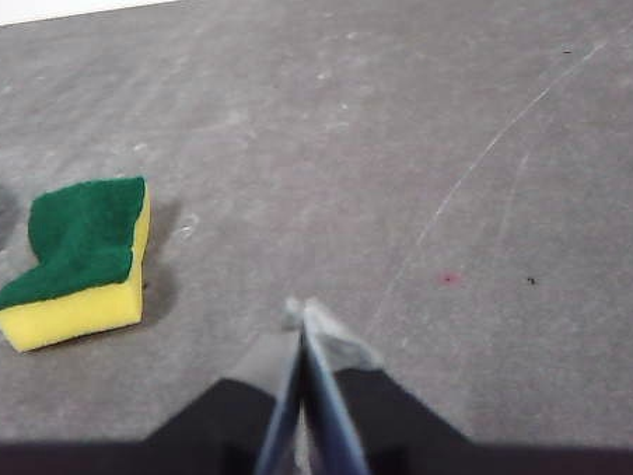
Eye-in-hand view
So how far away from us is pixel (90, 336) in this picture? 31.6cm
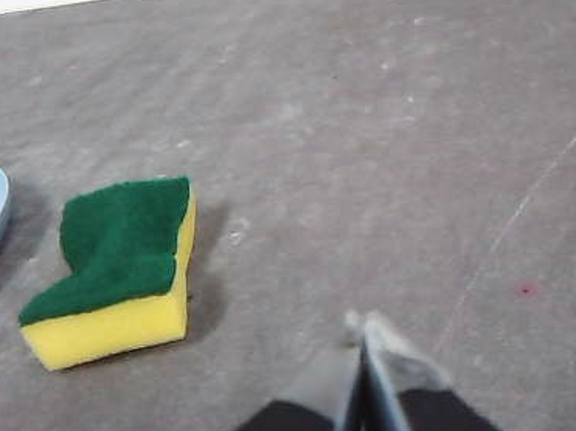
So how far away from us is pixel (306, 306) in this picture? 32.1cm
